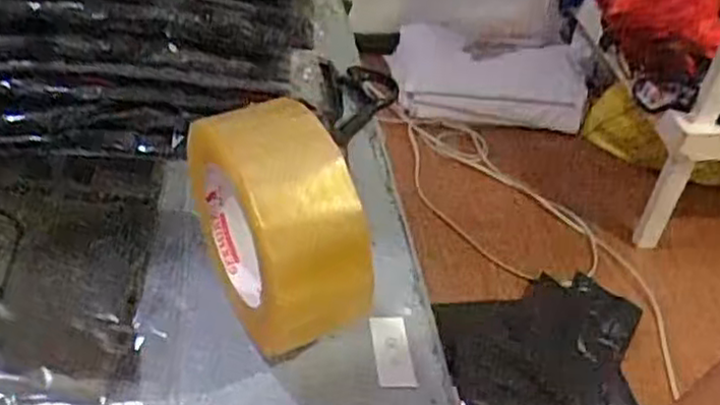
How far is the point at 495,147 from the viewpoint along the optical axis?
1.75 meters

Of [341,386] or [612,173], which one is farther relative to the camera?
[612,173]

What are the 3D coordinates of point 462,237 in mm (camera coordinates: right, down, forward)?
(209, 72, 1521)

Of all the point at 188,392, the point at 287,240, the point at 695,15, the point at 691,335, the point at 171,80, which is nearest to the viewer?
the point at 287,240

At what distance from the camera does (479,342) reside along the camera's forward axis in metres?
1.22

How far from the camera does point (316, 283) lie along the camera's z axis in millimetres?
351

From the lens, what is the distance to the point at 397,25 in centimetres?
201.0

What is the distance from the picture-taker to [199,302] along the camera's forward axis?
0.44m

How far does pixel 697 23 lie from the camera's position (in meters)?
1.21

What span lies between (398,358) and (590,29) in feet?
4.46

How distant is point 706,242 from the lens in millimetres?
1536

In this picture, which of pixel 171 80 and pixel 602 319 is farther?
pixel 602 319

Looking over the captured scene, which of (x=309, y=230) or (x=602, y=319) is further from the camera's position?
(x=602, y=319)

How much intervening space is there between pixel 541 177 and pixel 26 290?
56.74 inches

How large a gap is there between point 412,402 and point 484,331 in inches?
34.46

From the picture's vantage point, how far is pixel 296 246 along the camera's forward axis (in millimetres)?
338

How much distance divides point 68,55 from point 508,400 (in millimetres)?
850

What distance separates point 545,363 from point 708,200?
685mm

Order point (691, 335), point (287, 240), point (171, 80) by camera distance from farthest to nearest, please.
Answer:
point (691, 335) > point (171, 80) > point (287, 240)

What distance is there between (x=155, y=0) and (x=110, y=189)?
0.409 ft

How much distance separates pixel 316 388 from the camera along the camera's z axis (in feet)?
1.31

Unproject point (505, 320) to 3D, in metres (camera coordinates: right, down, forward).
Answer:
(0.248, 0.200, 1.265)

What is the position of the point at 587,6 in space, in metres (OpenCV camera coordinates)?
(0.477, -0.411, 1.561)
